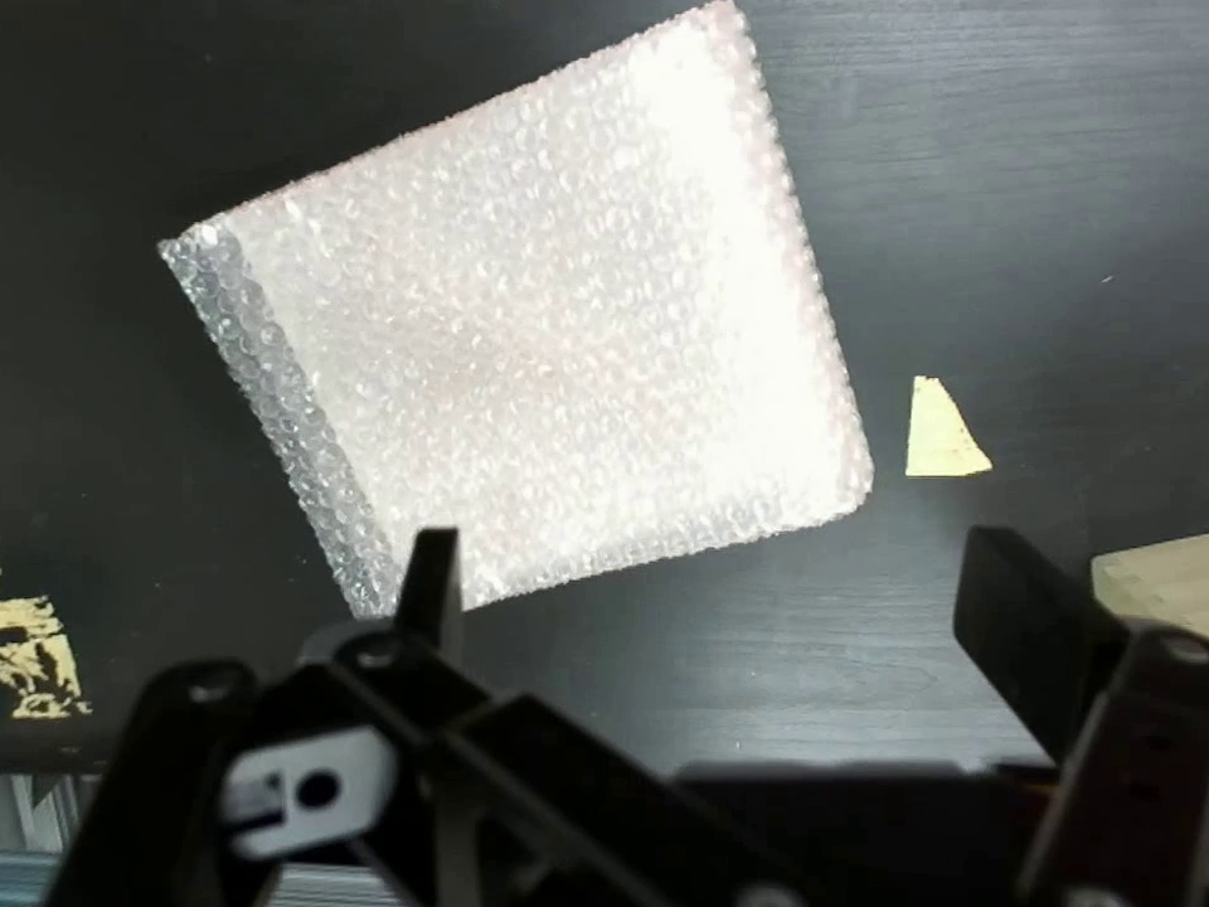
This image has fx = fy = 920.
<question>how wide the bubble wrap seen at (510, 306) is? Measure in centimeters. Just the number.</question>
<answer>26</answer>
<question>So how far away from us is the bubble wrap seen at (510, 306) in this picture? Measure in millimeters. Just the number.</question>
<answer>414</answer>
